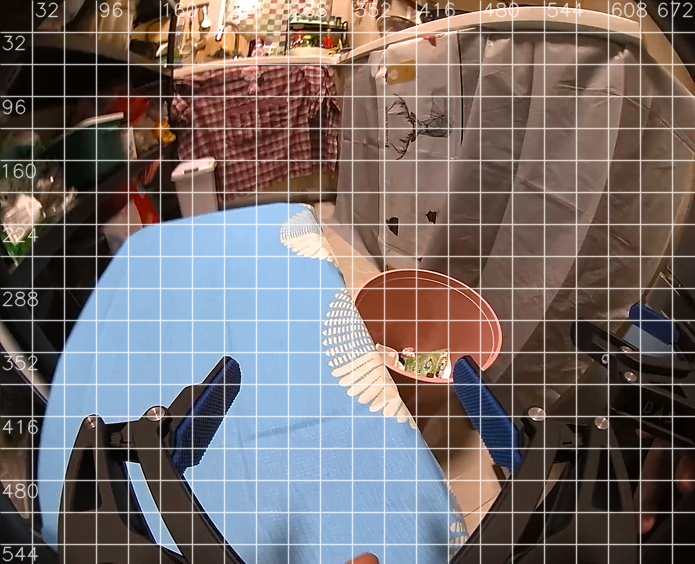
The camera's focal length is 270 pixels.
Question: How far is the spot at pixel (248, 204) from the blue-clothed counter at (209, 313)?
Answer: About 46.4 inches.

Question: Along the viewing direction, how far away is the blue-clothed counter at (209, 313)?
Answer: About 12.9 inches.

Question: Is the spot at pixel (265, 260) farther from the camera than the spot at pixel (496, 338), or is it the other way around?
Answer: The spot at pixel (265, 260).

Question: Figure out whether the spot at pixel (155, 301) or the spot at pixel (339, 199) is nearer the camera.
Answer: The spot at pixel (155, 301).

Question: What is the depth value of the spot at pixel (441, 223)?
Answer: About 20.2 inches.

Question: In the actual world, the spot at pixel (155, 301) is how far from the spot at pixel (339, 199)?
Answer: About 41.0 inches.

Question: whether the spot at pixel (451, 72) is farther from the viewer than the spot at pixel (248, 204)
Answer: No.

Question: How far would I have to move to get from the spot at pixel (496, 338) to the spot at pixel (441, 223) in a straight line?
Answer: About 10.1 inches.

